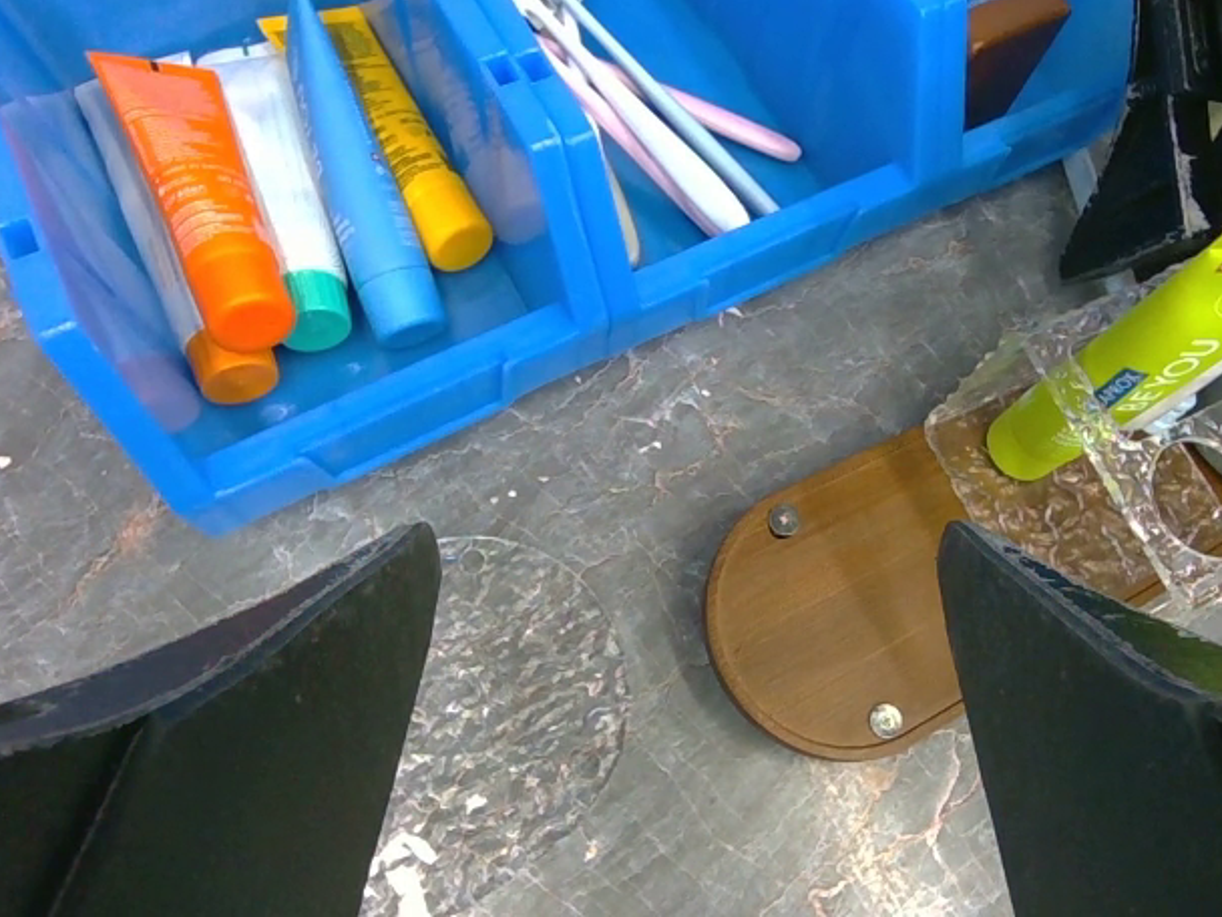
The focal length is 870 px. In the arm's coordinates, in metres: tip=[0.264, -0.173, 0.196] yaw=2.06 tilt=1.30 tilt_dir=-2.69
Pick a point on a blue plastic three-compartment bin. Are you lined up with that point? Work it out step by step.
Blue plastic three-compartment bin: pixel (812, 37)
Spot straight below the gripper: (626, 690)
Gap right in the image ~ 0.068 m
Gap up in the image ~ 0.262 m
Image right, in the arm's axes = (cos(yaw), sin(yaw)) = (cos(2.06), sin(2.06)) = (-0.470, 0.883)
Image up, in the arm's axes = (-sin(yaw), cos(yaw)) = (-0.883, -0.470)
Move = gap right * image right + gap up * image up = 0.068 * (-0.470, 0.883) + 0.262 * (-0.883, -0.470) = (-0.263, -0.063) m
New position = tip + move = (0.264, -0.173) + (-0.263, -0.063) = (0.001, -0.236) m
Length of the move = sqrt((-0.263)**2 + (-0.063)**2) = 0.270 m
Lined up (within 0.02 m)? 0.270 >= 0.02, so no
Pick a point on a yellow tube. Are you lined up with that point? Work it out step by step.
Yellow tube: pixel (457, 238)
Spot straight below the gripper: (626, 690)
Gap right in the image ~ -0.074 m
Gap up in the image ~ 0.166 m
Image right, in the arm's axes = (cos(yaw), sin(yaw)) = (cos(2.06), sin(2.06)) = (-0.470, 0.883)
Image up, in the arm's axes = (-sin(yaw), cos(yaw)) = (-0.883, -0.470)
Move = gap right * image right + gap up * image up = -0.074 * (-0.470, 0.883) + 0.166 * (-0.883, -0.470) = (-0.112, -0.143) m
New position = tip + move = (0.264, -0.173) + (-0.112, -0.143) = (0.152, -0.316) m
Length of the move = sqrt((-0.112)**2 + (-0.143)**2) = 0.182 m
Lined up (within 0.02 m)? 0.182 >= 0.02, so no
